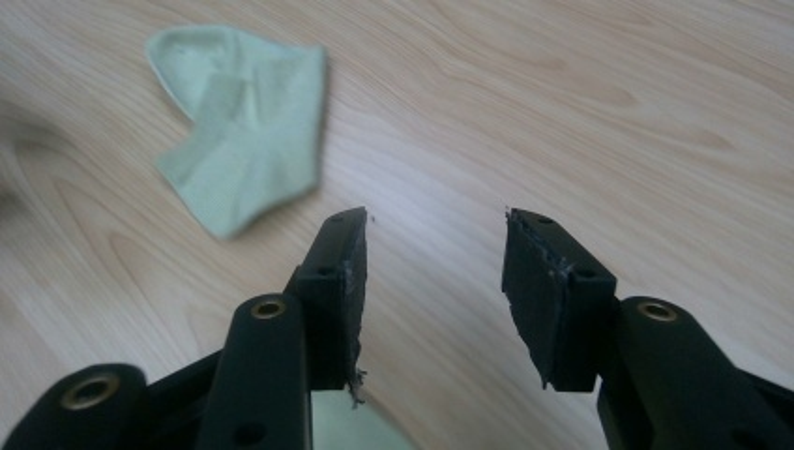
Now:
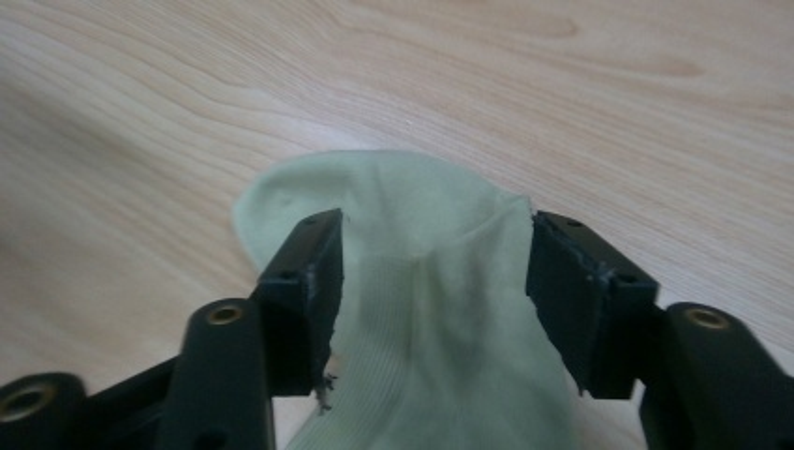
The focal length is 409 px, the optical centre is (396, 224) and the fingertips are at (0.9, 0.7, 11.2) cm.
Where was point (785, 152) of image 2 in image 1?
[789, 217]
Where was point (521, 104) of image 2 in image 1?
[584, 154]
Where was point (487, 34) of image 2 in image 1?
[561, 96]
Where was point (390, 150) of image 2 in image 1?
[478, 176]
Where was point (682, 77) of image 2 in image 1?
[715, 149]
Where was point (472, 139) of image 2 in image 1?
[542, 176]
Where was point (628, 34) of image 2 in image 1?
[675, 110]
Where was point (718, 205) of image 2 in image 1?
[735, 252]
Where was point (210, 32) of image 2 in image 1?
[338, 65]
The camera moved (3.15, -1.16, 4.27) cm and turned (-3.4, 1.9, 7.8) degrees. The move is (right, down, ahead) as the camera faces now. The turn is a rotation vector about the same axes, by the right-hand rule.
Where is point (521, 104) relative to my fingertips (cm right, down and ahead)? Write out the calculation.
Same point in image 1: (584, 154)
Lens distortion: small
Corrected for the turn = (584, 154) rotated by (3.4, -1.9, -7.8) degrees = (557, 106)
Disparity in x = 557 - 521 = 36 px
Pixels from centre = 557 - 396 = 161 px
Depth = (focal length · move right - pixels from centre · move ahead) / disparity = (409 · 3.15 - 161 · 4.27) / 36 = (1288.35 - 687.47) / 36 = 600.88 / 36 = 16.7 cm
Right of the camera = (x - centre x) · depth / focal length = (521 - 396) · 16.7 / 409 = 5.1 cm
Down from the camera = (y - centre y) · depth / focal length = (104 - 224) · 16.7 / 409 = -4.9 cm
Offset = (right, down, depth) - fingertips = (5.1, -4.9, 16.7) - (0.9, 0.7, 11.2) = (4.2, -5.6, 5.5) cm
Between the fingers? no
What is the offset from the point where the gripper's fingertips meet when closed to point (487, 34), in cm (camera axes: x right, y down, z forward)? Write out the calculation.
Same point in image 1: (561, 96)
Lens distortion: small
Corrected for the turn = (561, 96) rotated by (3.4, -1.9, -7.8) degrees = (528, 50)
Disparity in x = 528 - 487 = 41 px
Pixels from centre = 528 - 396 = 132 px
Depth = (focal length · move right - pixels from centre · move ahead) / disparity = (409 · 3.15 - 132 · 4.27) / 41 = (1288.35 - 563.64) / 41 = 724.71 / 41 = 17.7 cm
Right of the camera = (x - centre x) · depth / focal length = (487 - 396) · 17.7 / 409 = 3.9 cm
Down from the camera = (y - centre y) · depth / focal length = (34 - 224) · 17.7 / 409 = -8.2 cm
Offset = (right, down, depth) - fingertips = (3.9, -8.2, 17.7) - (0.9, 0.7, 11.2) = (3.0, -8.9, 6.5) cm
Between the fingers? no
